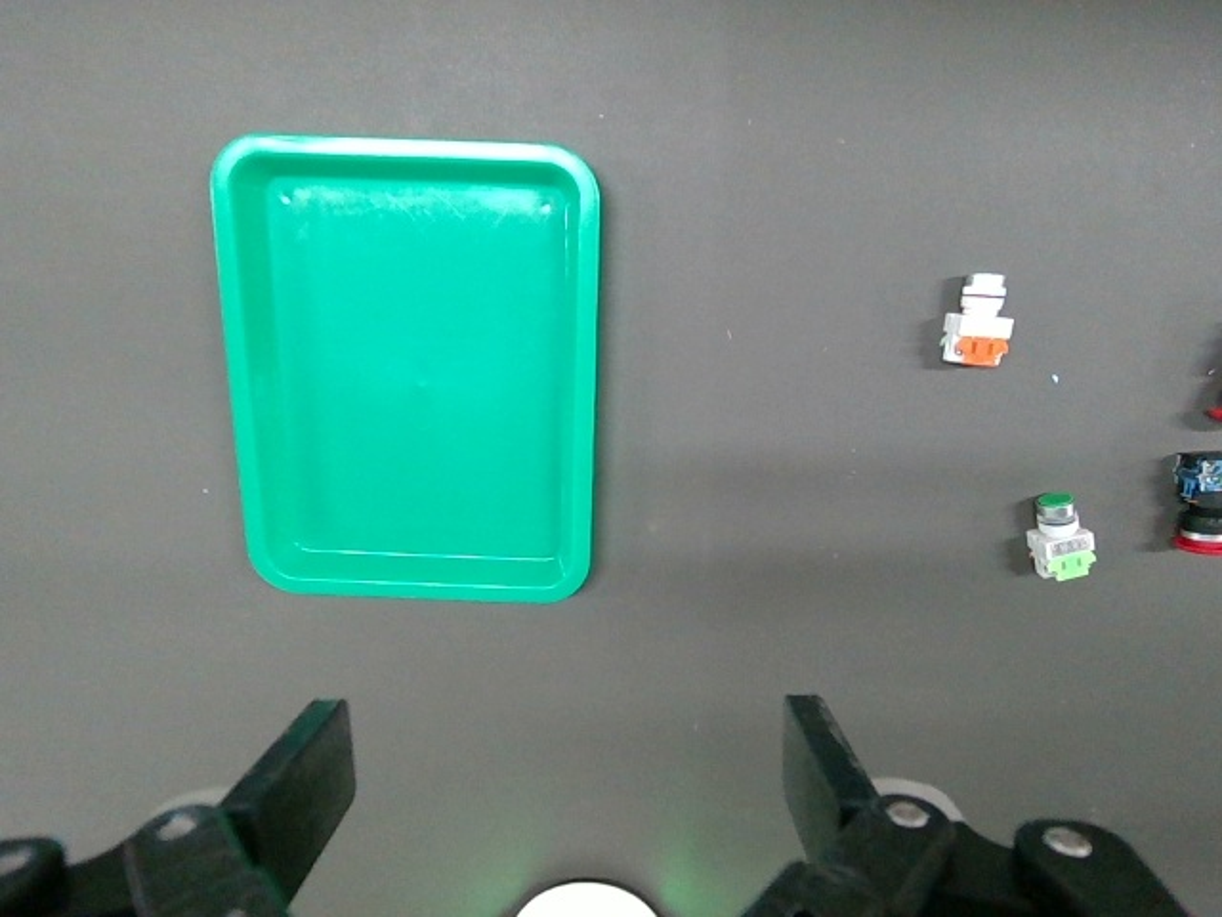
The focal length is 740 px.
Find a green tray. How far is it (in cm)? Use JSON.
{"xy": [409, 281], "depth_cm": 53.7}
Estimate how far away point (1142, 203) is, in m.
0.520
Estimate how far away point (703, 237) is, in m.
0.528
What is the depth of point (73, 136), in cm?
51.4
